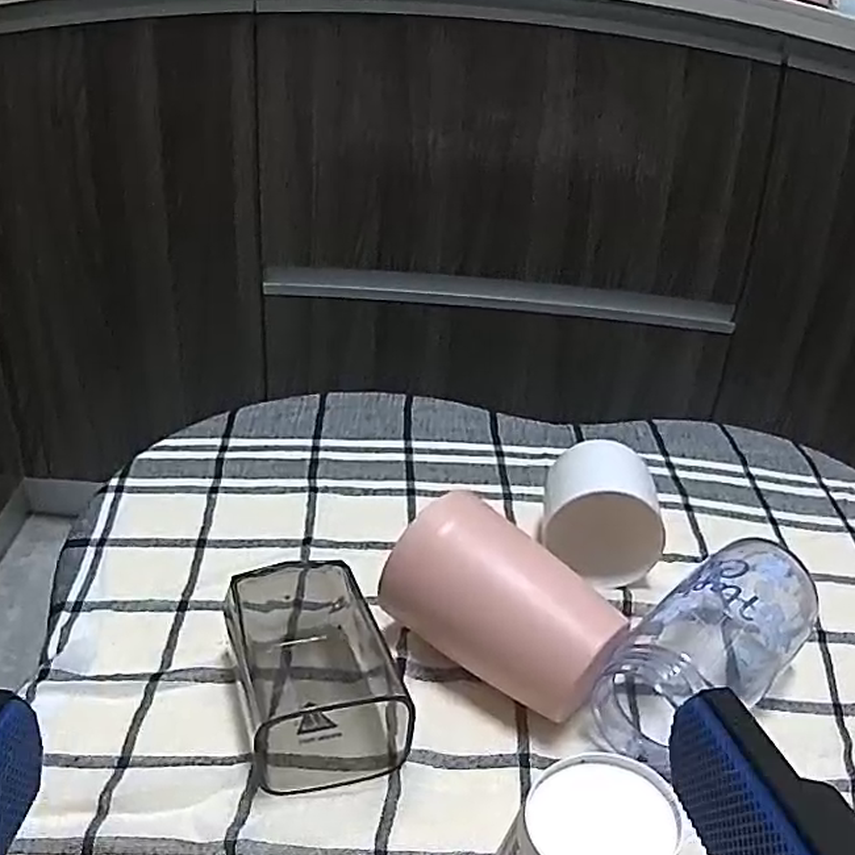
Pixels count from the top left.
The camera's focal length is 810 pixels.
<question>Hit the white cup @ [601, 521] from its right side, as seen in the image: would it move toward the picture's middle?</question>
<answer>Yes</answer>
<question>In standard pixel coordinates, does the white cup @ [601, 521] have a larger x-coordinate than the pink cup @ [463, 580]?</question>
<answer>Yes</answer>
